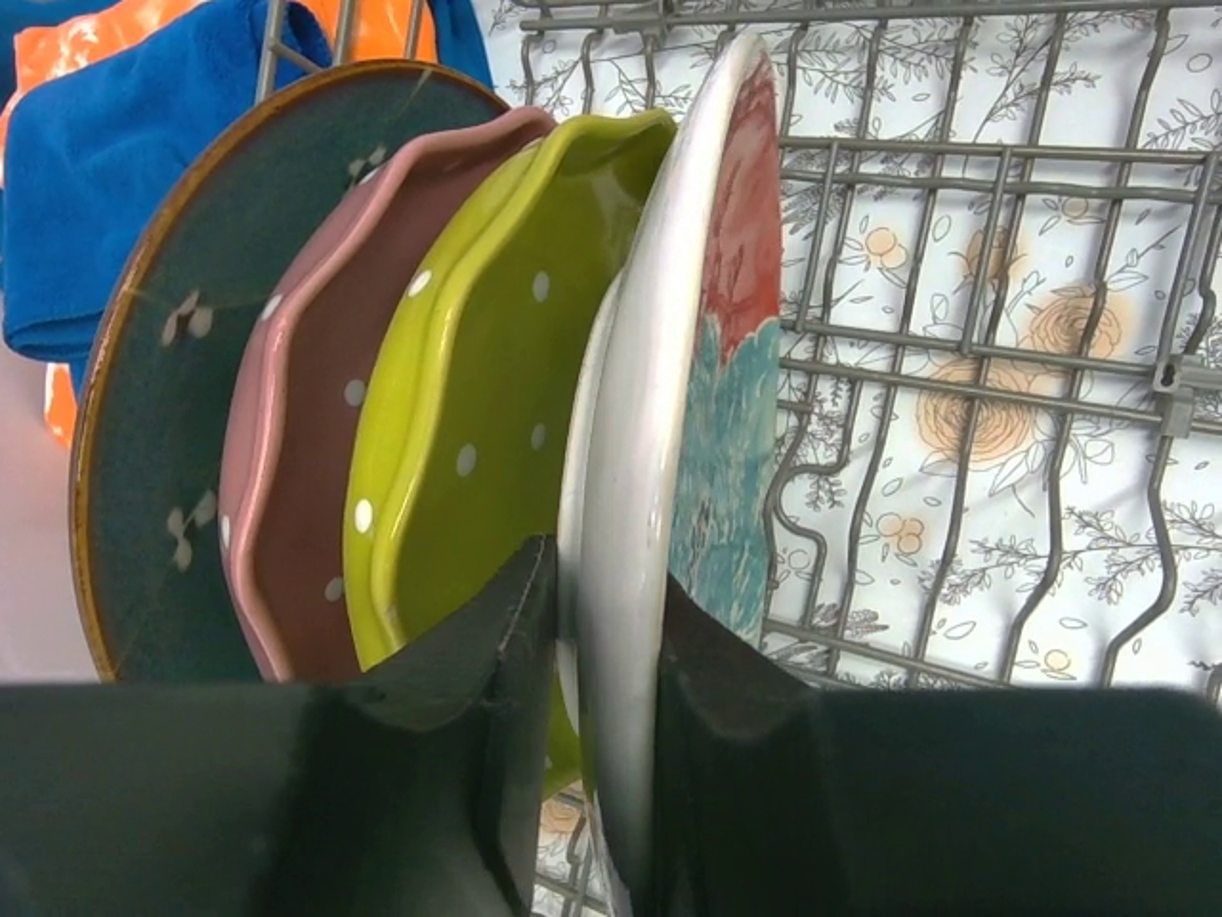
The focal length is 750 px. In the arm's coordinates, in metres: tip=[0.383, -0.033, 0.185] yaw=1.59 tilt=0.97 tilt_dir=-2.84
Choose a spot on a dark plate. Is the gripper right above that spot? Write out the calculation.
Dark plate: pixel (163, 383)
Going straight down, the gripper lands at: (746, 525)
Offset right in the image: about -0.080 m
Offset up in the image: about 0.035 m
Image right, in the arm's axes = (cos(yaw), sin(yaw)) = (cos(1.59), sin(1.59)) = (-0.019, 1.000)
Image up, in the arm's axes = (-sin(yaw), cos(yaw)) = (-1.000, -0.019)
Move = offset right * image right + offset up * image up = -0.080 * (-0.019, 1.000) + 0.035 * (-1.000, -0.019) = (-0.033, -0.081) m
Goal = tip + move = (0.383, -0.033) + (-0.033, -0.081) = (0.350, -0.114) m
Length of the move = sqrt((-0.033)^2 + (-0.081)^2) = 0.087 m
Lined up (within 0.02 m)? 0.087 >= 0.02, so no
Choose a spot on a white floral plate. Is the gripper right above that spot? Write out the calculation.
White floral plate: pixel (669, 383)
Going straight down, the gripper lands at: (746, 525)
Offset right in the image: about 0.031 m (as if seen from straight overhead; perspective puts the point's pixel left of the landing spot)
Offset up in the image: about 0.026 m
Image right, in the arm's axes = (cos(yaw), sin(yaw)) = (cos(1.59), sin(1.59)) = (-0.019, 1.000)
Image up, in the arm's axes = (-sin(yaw), cos(yaw)) = (-1.000, -0.019)
Move = offset right * image right + offset up * image up = 0.031 * (-0.019, 1.000) + 0.026 * (-1.000, -0.019) = (-0.027, 0.031) m
Goal = tip + move = (0.383, -0.033) + (-0.027, 0.031) = (0.356, -0.002) m
Length of the move = sqrt((-0.027)^2 + 0.031^2) = 0.041 m
Lined up (within 0.02 m)? 0.041 >= 0.02, so no
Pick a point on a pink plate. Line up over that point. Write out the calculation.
Pink plate: pixel (296, 423)
Going straight down, the gripper lands at: (746, 525)
Offset right in the image: about -0.054 m
Offset up in the image: about 0.026 m
Image right, in the arm's axes = (cos(yaw), sin(yaw)) = (cos(1.59), sin(1.59)) = (-0.019, 1.000)
Image up, in the arm's axes = (-sin(yaw), cos(yaw)) = (-1.000, -0.019)
Move = offset right * image right + offset up * image up = -0.054 * (-0.019, 1.000) + 0.026 * (-1.000, -0.019) = (-0.025, -0.054) m
Goal = tip + move = (0.383, -0.033) + (-0.025, -0.054) = (0.358, -0.087) m
Length of the move = sqrt((-0.025)^2 + (-0.054)^2) = 0.060 m
Lined up to begin with (within 0.02 m)? 0.060 >= 0.02, so no
